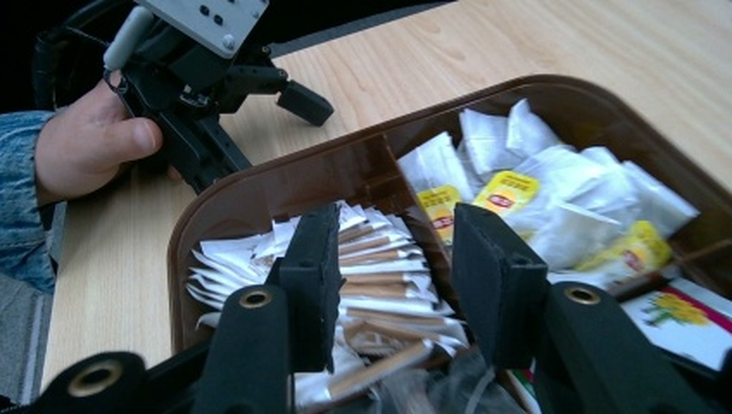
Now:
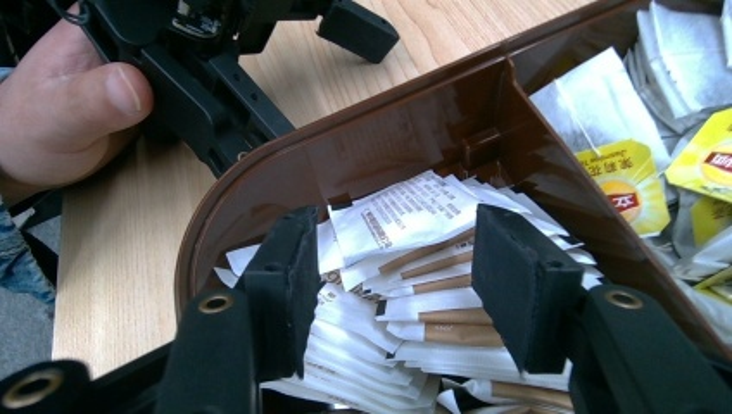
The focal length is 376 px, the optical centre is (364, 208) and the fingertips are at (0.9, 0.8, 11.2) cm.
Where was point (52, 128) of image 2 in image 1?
[89, 155]
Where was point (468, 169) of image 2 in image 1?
[371, 201]
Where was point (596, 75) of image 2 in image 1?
[435, 146]
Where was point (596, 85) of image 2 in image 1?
[435, 152]
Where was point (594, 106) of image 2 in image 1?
[434, 164]
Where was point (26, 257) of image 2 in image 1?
[42, 248]
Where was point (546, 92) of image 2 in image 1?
[412, 154]
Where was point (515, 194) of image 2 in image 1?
[395, 217]
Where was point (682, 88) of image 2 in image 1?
[480, 158]
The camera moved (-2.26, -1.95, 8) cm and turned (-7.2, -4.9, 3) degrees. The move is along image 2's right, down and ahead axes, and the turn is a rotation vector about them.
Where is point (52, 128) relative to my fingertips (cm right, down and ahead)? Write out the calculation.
Match in image 1: (89, 155)
Lens distortion: small
Corrected for the turn = (89, 155) rotated by (7.2, 4.9, -3) degrees = (127, 123)
Disparity in x = 127 - 52 = 75 px
Pixels from centre = 127 - 364 = -237 px
Depth = (focal length * move right - pixels from centre * move ahead) / disparity = (376 * (-2.26) - (-237) * 8) / 75 = (-849.76 - (-1896)) / 75 = 1046.24 / 75 = 13.9 cm
Right of the camera = (x - centre x) * depth / focal length = (52 - 364) * 13.9 / 376 = -11.5 cm
Down from the camera = (y - centre y) * depth / focal length = (128 - 208) * 13.9 / 376 = -3.0 cm
Offset = (right, down, depth) - fingertips = (-11.5, -3.0, 13.9) - (0.9, 0.8, 11.2) = (-12.4, -3.8, 2.7) cm
If I closed now, would that point be between the fingertips? no
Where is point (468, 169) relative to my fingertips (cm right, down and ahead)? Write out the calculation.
Match in image 1: (371, 201)
Lens distortion: small
Corrected for the turn = (371, 201) rotated by (7.2, 4.9, -3) degrees = (402, 152)
Disparity in x = 402 - 468 = -66 px
Pixels from centre = 402 - 364 = 38 px
Depth = (focal length * move right - pixels from centre * move ahead) / disparity = (376 * (-2.26) - 38 * 8) / (-66) = (-849.76 - 304) / (-66) = -1153.76 / (-66) = 17.5 cm
Right of the camera = (x - centre x) * depth / focal length = (468 - 364) * 17.5 / 376 = 4.8 cm
Down from the camera = (y - centre y) * depth / focal length = (169 - 208) * 17.5 / 376 = -1.8 cm
Offset = (right, down, depth) - fingertips = (4.8, -1.8, 17.5) - (0.9, 0.8, 11.2) = (3.9, -2.6, 6.3) cm
If I closed now, would that point be between the fingertips? no
